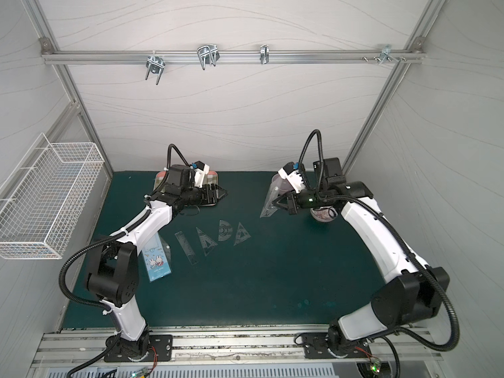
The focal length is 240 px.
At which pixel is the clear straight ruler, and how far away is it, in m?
(180, 237), 1.008 m
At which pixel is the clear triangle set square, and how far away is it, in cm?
(241, 238), 100.7 cm
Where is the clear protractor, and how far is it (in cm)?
(224, 230), 102.9 cm
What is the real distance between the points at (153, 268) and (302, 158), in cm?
64.7
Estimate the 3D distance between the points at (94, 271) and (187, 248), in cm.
50.3
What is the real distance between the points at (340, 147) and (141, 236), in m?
1.032
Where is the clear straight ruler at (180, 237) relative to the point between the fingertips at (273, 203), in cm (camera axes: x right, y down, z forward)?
-33.3, 14.9, 21.5
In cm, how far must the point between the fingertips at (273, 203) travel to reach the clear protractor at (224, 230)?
30.5
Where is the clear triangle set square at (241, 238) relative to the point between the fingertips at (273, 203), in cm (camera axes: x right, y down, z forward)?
-8.2, 15.2, 21.4
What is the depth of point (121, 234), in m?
0.502
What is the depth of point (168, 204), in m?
0.641
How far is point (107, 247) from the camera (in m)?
0.516
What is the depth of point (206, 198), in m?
0.779
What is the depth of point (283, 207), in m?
0.758
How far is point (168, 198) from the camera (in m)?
0.678
